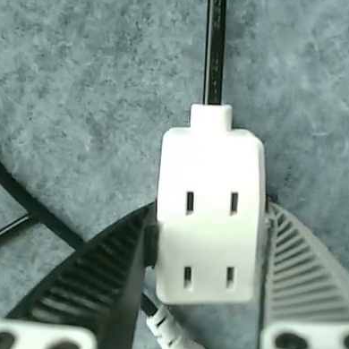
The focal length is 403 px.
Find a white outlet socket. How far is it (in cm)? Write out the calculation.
Location: (209, 161)
Endpoints: (209, 302), (212, 104)
Size in pixels = sqrt((212 - 209)**2 + (302 - 104)**2) = 198 px
True size ~ 5.7 cm
Depth = focal length * true size / size in pixels = 403 * 5.7 / 198 = 11.6 cm
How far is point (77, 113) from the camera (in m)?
0.132
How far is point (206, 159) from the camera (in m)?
0.111
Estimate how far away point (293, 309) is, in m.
0.083
